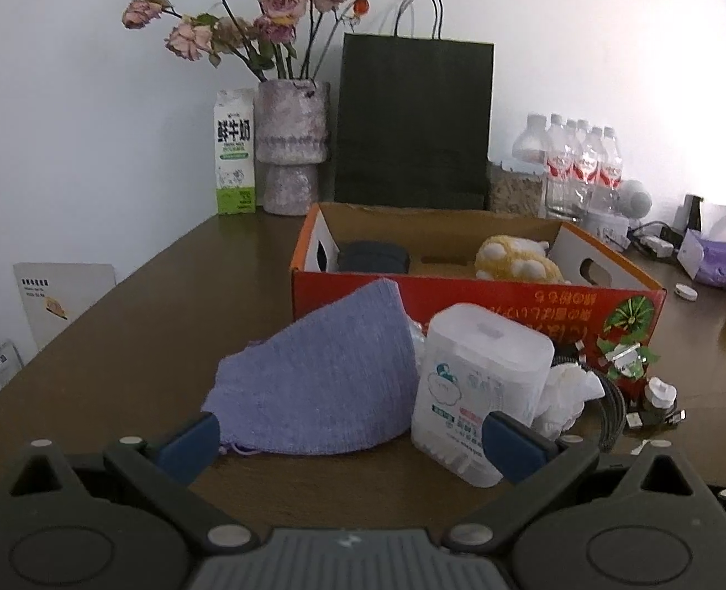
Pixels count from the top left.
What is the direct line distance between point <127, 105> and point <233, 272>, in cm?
60.1 cm

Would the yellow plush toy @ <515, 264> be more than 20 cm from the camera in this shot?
Yes

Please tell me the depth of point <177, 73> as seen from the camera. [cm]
70.9 cm

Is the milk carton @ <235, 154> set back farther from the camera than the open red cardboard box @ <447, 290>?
Yes

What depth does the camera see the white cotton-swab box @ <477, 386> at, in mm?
189 mm

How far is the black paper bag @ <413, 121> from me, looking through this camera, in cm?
63.3 cm

